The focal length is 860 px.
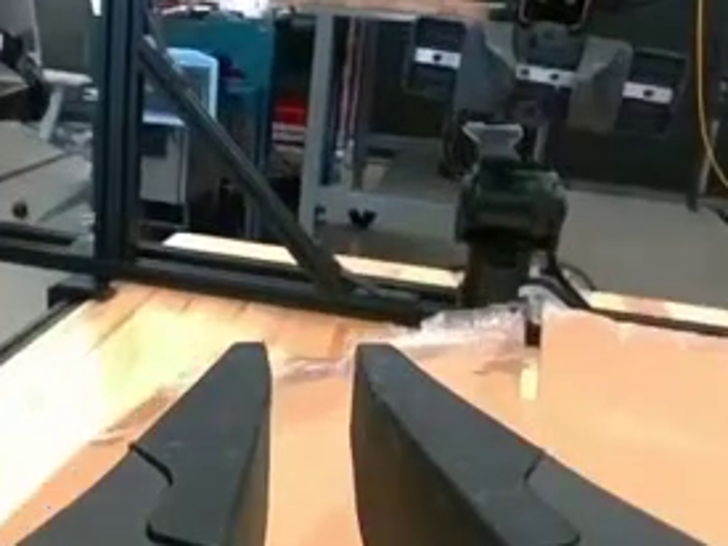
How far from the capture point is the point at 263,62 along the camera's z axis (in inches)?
101.11

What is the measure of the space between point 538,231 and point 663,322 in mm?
185

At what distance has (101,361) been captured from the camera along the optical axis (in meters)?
0.648

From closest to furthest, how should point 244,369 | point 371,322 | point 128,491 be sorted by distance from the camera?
point 128,491 → point 244,369 → point 371,322

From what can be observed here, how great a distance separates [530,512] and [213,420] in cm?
2.9

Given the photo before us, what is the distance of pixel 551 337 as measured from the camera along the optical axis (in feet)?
1.636

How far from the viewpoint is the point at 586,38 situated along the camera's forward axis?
60.4cm

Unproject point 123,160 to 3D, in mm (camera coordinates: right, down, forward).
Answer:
(-229, -107, 789)

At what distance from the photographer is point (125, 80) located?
76.4cm

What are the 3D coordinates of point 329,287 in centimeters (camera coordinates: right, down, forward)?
(-3.5, 1.3, 81.4)

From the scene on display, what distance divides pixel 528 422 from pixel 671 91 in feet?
1.007

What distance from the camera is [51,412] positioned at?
567 mm

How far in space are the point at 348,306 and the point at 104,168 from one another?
0.265m

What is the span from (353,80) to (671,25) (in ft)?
6.369

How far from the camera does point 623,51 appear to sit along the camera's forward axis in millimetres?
594

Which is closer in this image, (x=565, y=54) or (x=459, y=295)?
(x=565, y=54)

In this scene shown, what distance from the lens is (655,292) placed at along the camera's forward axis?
129.42 inches

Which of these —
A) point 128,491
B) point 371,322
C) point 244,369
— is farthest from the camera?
point 371,322

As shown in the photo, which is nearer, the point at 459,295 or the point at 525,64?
the point at 525,64

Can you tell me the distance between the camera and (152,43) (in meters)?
0.760

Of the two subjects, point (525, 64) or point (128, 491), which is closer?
point (128, 491)

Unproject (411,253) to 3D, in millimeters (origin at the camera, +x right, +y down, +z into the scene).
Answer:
(150, -71, 3014)
